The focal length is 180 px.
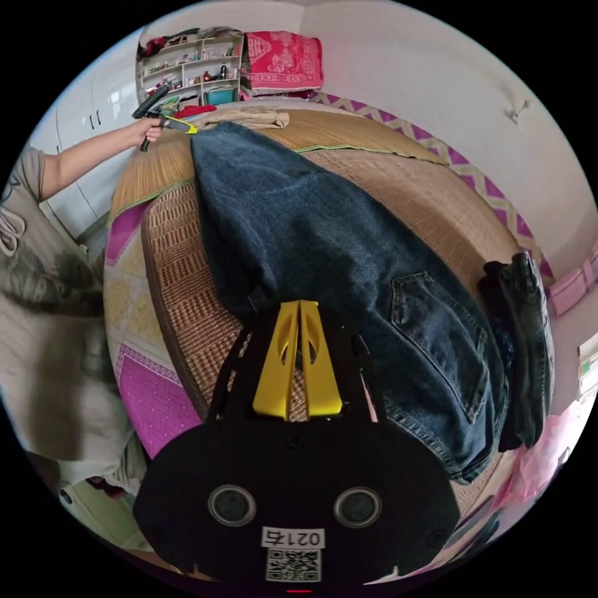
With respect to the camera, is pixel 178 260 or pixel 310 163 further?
pixel 310 163

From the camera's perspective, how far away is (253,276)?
0.22 m

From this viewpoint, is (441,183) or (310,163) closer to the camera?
(310,163)

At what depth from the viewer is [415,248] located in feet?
0.92

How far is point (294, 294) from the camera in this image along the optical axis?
0.21 meters

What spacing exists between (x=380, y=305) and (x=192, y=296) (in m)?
0.24

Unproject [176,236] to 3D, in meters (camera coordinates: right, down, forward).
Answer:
(-0.208, -0.113, 0.238)

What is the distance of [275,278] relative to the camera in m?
0.22

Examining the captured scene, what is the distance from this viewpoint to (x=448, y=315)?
0.22 meters

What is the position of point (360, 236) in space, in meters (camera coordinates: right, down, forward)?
(0.095, -0.111, 0.268)

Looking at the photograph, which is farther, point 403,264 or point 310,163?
point 310,163

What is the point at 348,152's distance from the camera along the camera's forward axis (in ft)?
1.56

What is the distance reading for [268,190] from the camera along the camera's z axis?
286 millimetres

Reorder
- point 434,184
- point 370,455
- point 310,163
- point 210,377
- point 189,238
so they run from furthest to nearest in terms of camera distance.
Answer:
point 434,184, point 310,163, point 189,238, point 210,377, point 370,455

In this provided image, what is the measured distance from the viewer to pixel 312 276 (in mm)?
222

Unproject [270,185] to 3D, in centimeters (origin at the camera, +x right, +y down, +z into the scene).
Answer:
(-6.2, -23.0, 29.4)

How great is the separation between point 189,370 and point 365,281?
9.49 inches

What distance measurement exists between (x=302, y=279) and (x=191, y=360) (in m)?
0.17

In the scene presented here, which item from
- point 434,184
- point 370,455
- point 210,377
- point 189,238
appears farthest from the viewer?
point 434,184

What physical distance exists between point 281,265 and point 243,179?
22.9 cm

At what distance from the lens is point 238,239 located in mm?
228

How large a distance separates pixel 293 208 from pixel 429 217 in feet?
1.31

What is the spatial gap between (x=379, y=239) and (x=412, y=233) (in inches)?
3.89
